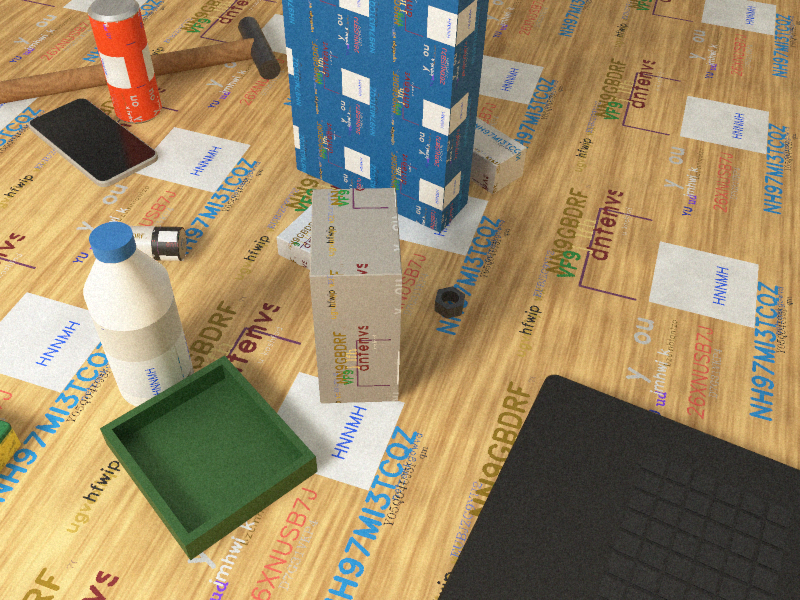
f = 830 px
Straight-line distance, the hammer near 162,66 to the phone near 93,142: 0.150 m.
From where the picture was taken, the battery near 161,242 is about 0.785 m away.
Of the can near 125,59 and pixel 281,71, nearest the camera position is the can near 125,59.
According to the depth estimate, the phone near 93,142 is 0.919 m from the camera.
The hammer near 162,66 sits 1.008 m from the camera.
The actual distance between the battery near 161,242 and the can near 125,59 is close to 0.242 m.
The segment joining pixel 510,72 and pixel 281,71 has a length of 0.287 m.
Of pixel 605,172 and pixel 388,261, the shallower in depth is pixel 388,261.
